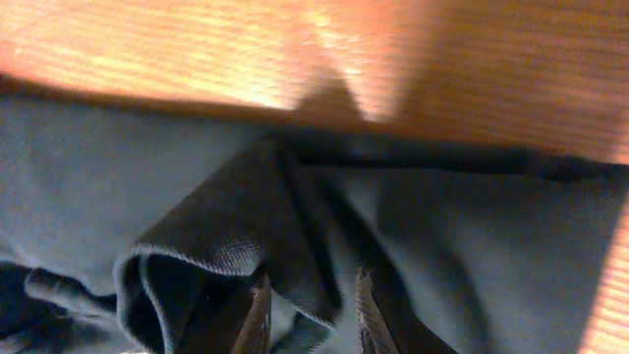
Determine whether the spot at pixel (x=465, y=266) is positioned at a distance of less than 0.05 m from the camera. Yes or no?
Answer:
no
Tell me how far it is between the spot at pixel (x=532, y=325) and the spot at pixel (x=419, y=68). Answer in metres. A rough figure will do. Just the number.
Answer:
0.10
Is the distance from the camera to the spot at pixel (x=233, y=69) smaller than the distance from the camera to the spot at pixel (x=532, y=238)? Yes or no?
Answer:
no
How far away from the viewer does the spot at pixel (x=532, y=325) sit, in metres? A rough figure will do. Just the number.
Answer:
0.11
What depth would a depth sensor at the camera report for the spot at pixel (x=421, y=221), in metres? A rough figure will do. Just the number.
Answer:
0.12
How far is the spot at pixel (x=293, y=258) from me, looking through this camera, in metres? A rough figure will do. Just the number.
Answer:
0.10
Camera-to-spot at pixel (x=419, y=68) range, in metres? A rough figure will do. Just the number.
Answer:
0.11
